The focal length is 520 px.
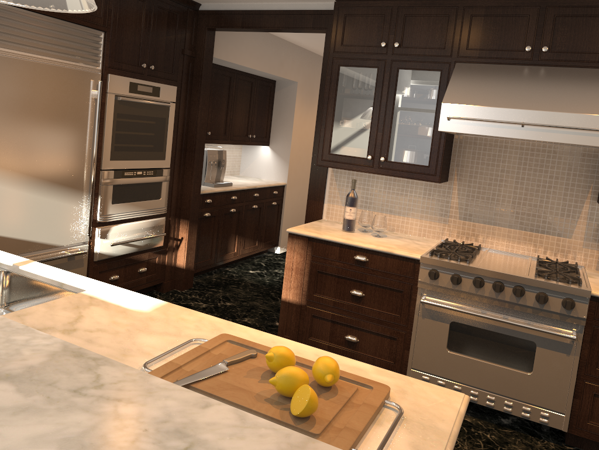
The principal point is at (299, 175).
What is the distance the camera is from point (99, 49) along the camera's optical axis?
3.70m

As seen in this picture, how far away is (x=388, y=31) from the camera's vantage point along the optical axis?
3.53 m

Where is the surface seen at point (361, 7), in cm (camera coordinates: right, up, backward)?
(43, 118, -361)

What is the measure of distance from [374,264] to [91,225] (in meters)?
2.05

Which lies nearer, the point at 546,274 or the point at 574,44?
the point at 546,274

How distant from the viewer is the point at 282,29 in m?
4.22

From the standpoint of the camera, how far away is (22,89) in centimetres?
318

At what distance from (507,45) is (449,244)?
1328mm

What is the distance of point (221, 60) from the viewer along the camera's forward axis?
499 cm

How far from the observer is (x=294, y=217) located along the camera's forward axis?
22.4 feet

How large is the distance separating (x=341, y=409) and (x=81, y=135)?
2.99 m

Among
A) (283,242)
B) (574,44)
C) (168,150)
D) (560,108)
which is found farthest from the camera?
(283,242)

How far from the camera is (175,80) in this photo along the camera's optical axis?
442 centimetres

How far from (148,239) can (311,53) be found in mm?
3392

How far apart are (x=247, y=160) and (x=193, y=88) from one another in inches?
86.6

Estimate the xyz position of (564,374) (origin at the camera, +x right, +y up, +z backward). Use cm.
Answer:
(145, -108, -283)

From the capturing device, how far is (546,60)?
123 inches

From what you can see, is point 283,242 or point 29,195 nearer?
point 29,195

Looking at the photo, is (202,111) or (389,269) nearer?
(389,269)

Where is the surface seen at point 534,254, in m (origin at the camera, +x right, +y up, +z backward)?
(1.57, -0.52, -3.45)

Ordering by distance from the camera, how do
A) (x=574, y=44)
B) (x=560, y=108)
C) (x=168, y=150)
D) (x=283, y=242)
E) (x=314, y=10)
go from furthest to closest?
(x=283, y=242), (x=168, y=150), (x=314, y=10), (x=574, y=44), (x=560, y=108)

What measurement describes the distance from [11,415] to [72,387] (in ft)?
0.37

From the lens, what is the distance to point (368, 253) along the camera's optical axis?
333 centimetres
